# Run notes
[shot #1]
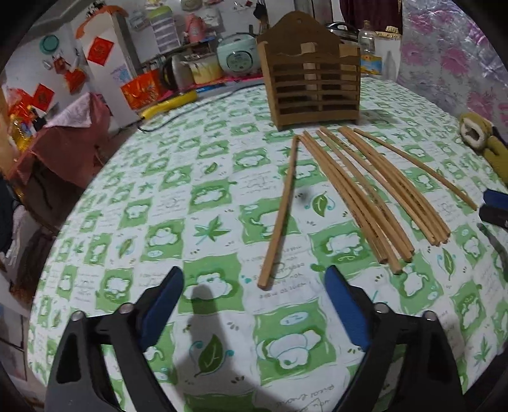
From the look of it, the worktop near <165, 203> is 19.3 cm from the camera.
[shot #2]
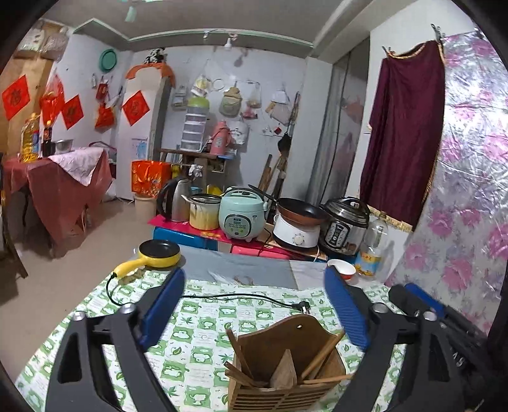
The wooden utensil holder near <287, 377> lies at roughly 18.3 cm from the camera.
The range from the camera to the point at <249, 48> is 178.2 cm.
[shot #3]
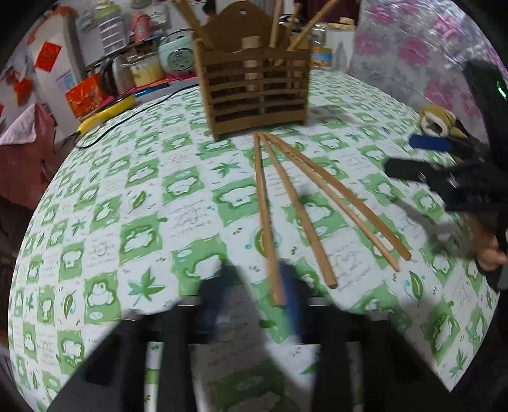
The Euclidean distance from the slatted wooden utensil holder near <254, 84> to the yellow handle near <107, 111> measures 52.2 cm.
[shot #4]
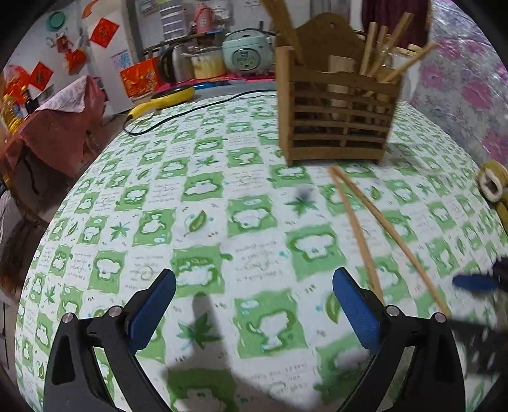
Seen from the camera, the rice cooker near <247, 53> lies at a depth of 58.0 cm.
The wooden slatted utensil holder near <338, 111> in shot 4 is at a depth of 17.3 cm.
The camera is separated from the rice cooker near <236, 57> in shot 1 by 64.5 cm.
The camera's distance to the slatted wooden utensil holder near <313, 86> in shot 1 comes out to 22.3 cm.
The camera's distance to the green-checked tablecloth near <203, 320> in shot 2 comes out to 39.4 cm.
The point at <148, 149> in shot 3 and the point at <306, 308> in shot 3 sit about 27.2 cm from each other.
